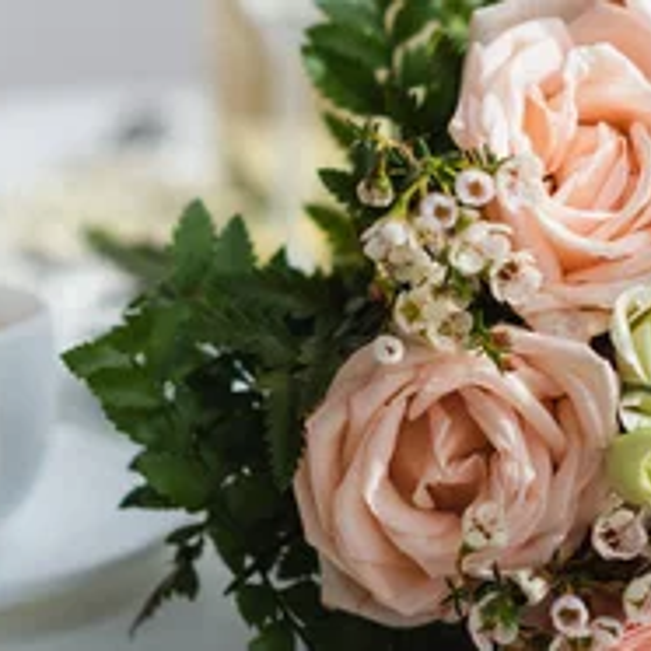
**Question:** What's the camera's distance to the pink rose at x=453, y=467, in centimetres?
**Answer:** 78.6 cm

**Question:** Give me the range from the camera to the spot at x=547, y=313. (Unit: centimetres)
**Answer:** 78.4 cm

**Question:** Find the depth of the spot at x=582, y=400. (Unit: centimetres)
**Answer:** 77.5 cm

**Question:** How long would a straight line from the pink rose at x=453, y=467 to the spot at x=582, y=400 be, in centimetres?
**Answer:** 3.4 cm

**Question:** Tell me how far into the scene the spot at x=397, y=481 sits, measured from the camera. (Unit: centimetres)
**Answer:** 79.9 cm

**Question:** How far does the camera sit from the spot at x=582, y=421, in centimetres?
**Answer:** 77.6 cm

